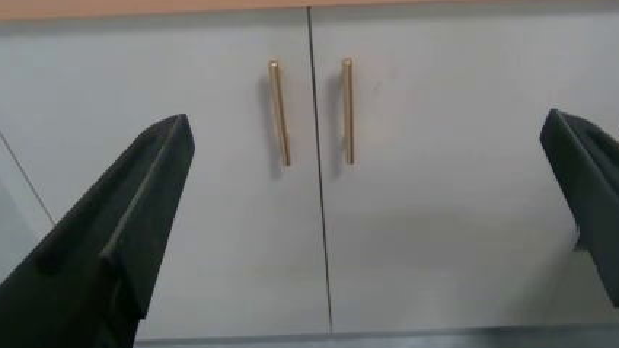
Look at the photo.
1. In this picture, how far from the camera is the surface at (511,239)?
731 mm.
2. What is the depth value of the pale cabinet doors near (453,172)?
638 mm.
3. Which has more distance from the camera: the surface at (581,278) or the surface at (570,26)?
The surface at (581,278).
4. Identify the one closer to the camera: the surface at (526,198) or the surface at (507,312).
The surface at (526,198).
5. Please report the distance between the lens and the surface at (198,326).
898 mm.
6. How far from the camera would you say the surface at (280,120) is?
540 mm.
